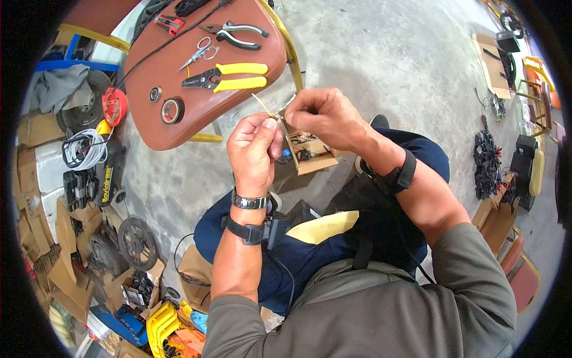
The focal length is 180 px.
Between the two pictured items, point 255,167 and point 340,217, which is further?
point 340,217

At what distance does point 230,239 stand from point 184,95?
27.7 centimetres

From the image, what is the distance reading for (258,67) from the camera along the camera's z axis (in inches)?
9.98

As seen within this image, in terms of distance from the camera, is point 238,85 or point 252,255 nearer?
point 238,85

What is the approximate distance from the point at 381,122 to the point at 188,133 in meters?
0.68

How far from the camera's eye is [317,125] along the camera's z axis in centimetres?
22.5

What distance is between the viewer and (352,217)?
53.0 centimetres

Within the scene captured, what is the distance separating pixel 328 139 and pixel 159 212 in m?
1.12

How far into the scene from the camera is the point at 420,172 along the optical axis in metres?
0.23

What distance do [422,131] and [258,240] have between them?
84.6 centimetres

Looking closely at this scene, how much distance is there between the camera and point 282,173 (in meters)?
0.78

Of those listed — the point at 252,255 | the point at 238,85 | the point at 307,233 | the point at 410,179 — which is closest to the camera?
the point at 410,179

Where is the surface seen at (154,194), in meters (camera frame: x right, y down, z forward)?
(-0.821, 0.075, 0.880)

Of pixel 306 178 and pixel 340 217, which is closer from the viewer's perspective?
pixel 340 217

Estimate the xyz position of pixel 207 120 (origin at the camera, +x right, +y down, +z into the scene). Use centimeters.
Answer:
(-16.8, -12.4, 32.8)

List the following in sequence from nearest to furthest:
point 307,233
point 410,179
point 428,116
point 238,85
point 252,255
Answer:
point 410,179, point 238,85, point 252,255, point 307,233, point 428,116

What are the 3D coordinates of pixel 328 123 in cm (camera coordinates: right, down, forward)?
(4.9, -7.5, 22.1)

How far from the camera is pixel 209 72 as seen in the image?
26.0 centimetres

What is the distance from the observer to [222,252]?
0.28 metres

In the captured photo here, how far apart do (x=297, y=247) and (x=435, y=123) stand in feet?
2.79

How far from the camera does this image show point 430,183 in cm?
22.0

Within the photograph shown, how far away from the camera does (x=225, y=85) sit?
264mm

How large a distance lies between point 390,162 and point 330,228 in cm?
34.4
